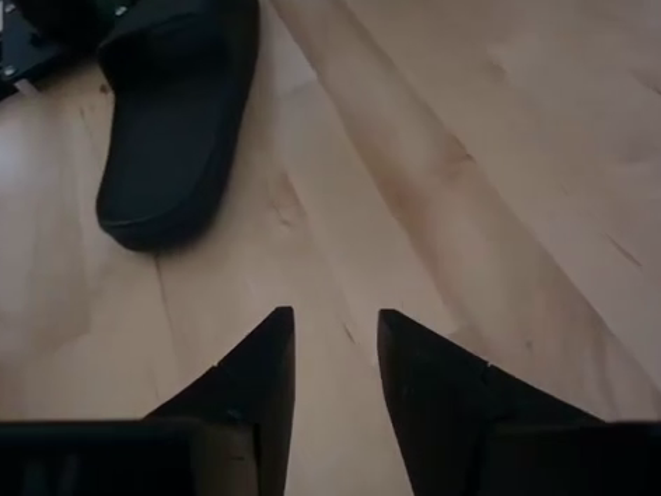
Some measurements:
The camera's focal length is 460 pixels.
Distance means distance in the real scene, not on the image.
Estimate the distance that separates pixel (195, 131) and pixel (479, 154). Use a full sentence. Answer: The distance from pixel (195, 131) to pixel (479, 154) is 16.2 cm.
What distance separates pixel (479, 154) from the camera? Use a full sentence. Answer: The range from the camera to pixel (479, 154) is 24.7 cm.
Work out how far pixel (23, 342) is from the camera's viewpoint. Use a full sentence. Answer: Relative to the camera, pixel (23, 342) sits at a depth of 25.6 cm.
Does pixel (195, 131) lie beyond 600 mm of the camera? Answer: Nope.
